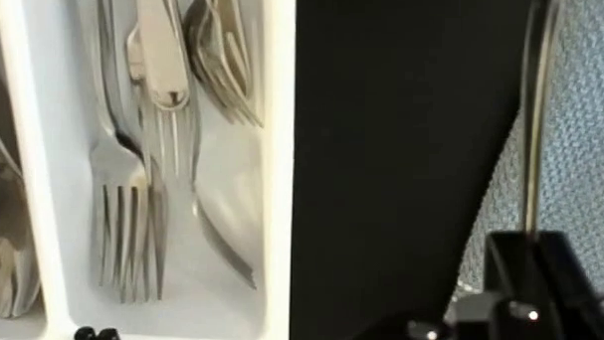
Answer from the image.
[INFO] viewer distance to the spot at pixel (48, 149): 29.9 cm
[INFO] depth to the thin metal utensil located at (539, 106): 16.7 cm
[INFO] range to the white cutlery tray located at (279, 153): 29.2 cm
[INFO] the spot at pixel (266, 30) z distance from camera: 29.6 cm
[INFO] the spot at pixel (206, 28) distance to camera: 30.6 cm
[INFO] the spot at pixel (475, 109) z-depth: 32.7 cm
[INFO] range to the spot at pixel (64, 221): 31.2 cm
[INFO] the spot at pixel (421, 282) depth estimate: 36.3 cm
